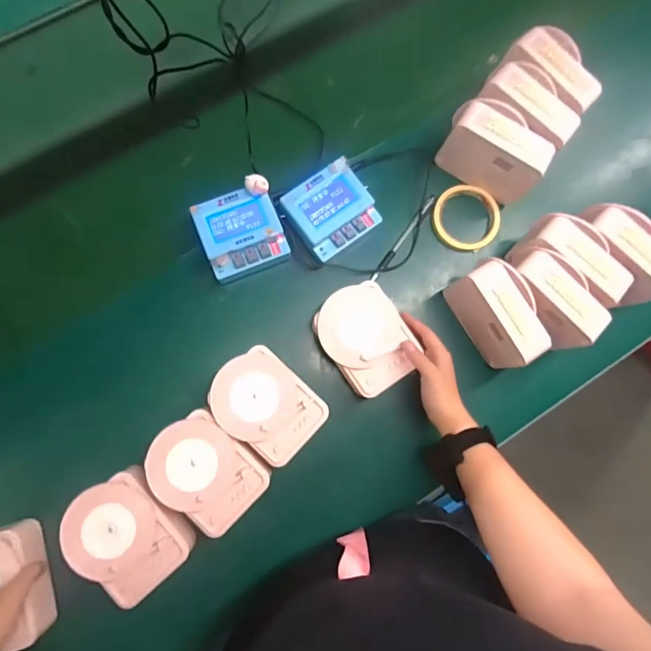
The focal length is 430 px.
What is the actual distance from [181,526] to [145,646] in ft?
0.485

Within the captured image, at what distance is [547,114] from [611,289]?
0.230 metres

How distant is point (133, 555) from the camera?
1.577 feet

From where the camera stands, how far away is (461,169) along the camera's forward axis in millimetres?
590

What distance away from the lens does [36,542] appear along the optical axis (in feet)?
1.656

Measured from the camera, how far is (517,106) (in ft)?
1.722

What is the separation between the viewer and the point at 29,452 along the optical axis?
733mm

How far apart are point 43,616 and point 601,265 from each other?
0.765 meters

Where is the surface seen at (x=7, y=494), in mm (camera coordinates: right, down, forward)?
(-554, 295, 749)

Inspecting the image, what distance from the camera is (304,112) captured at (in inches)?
24.97

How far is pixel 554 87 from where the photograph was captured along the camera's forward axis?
0.542m

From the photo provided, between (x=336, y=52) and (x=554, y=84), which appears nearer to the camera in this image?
(x=554, y=84)

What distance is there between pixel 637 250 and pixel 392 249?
299 mm

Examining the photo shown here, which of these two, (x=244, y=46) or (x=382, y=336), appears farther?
(x=244, y=46)

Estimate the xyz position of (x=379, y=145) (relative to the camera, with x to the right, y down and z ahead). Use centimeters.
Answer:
(7.6, -25.3, 60.3)

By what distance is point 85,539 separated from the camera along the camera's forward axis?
0.476 meters

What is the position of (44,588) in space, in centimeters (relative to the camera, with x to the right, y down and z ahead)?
(-32.6, 30.6, 49.8)

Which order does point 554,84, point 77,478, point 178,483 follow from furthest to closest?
1. point 77,478
2. point 554,84
3. point 178,483

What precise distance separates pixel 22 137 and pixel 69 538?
600 mm

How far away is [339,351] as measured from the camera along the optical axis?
1.736 ft

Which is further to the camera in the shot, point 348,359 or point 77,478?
point 77,478

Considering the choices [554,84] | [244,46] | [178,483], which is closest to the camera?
[178,483]

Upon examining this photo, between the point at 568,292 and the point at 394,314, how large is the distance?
0.204 metres
